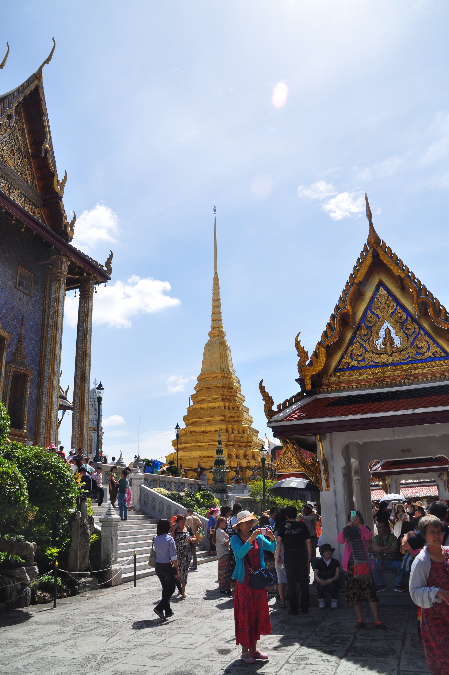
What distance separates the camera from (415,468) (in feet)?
49.0

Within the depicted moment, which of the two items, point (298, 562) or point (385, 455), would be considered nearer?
point (298, 562)

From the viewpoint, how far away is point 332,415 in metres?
7.55

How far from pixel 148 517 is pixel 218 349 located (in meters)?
27.8

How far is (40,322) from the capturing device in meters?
18.7

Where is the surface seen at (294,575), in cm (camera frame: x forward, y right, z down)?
(734, 99, 337)

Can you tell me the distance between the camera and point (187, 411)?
42.1 metres

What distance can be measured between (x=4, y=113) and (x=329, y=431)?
1595 cm

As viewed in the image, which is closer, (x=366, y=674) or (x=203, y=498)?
(x=366, y=674)

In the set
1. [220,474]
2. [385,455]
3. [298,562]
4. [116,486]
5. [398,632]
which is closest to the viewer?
[398,632]

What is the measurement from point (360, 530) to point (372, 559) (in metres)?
0.74

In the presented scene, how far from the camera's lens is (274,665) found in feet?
16.5

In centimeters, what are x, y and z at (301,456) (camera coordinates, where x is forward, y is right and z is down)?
(834, 123, 191)

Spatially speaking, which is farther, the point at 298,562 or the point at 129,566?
the point at 129,566

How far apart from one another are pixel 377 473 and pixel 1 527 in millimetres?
11579

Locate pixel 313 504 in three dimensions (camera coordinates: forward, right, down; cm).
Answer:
(2347, 404, 758)

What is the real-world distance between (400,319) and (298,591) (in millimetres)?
4519

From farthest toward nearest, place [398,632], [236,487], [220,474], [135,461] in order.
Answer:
[236,487]
[220,474]
[135,461]
[398,632]

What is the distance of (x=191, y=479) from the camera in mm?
27906

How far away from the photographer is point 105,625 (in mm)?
7141

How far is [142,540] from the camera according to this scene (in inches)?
552

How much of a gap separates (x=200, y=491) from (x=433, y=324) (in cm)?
1816

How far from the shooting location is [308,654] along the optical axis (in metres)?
5.25
